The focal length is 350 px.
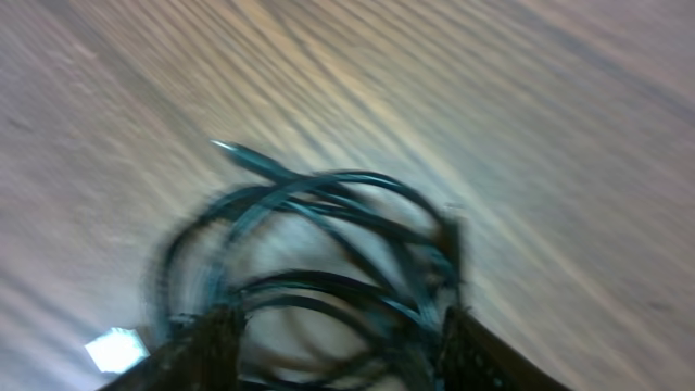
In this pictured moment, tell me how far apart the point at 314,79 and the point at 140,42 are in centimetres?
9.0

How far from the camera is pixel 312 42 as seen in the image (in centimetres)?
18.1

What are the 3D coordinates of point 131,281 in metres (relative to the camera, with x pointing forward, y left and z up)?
(0.156, 0.095, -0.039)

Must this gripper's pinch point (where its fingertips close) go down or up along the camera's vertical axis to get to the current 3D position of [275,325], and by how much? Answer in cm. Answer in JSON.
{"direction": "down", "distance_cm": 2.3}

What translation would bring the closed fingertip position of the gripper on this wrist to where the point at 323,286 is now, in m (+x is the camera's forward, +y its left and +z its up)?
(0.061, 0.009, -0.006)

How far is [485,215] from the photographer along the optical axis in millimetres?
168

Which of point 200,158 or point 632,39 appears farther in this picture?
point 632,39

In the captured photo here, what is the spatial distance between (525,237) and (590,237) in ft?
0.11

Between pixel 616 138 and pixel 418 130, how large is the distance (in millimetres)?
103

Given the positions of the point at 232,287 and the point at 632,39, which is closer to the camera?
the point at 232,287

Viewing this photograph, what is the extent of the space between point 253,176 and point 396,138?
72 mm

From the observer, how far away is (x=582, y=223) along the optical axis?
0.17 metres

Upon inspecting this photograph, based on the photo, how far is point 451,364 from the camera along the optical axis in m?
0.09

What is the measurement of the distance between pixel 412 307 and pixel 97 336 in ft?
0.45

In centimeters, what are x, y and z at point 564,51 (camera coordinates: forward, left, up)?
(18.7, -11.7, 7.6)

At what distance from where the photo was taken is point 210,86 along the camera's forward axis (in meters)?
0.17

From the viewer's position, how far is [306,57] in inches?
7.06

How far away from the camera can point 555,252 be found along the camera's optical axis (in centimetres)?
16.7

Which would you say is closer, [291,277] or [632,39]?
[291,277]

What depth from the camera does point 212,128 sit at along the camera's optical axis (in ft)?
0.56

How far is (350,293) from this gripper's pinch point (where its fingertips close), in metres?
0.06

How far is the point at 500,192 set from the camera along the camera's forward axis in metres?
0.17

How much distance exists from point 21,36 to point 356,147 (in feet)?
0.58

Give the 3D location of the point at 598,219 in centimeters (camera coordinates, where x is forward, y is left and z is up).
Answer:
(17.1, -12.4, -1.3)

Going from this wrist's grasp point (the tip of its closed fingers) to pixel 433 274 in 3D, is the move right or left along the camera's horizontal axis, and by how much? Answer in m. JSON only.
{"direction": "right", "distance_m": 0.041}
